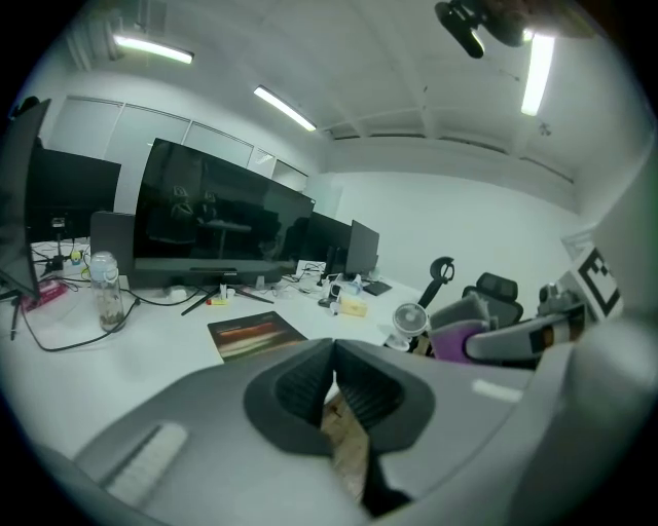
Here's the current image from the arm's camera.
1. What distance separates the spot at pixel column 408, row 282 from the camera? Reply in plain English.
Roughly 2.42 metres from the viewpoint.
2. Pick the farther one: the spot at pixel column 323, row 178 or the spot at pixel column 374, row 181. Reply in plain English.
I'd go with the spot at pixel column 323, row 178.
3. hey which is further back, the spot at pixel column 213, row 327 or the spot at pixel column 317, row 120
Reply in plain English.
Looks like the spot at pixel column 317, row 120.
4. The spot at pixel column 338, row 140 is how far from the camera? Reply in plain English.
3.48 metres from the camera.
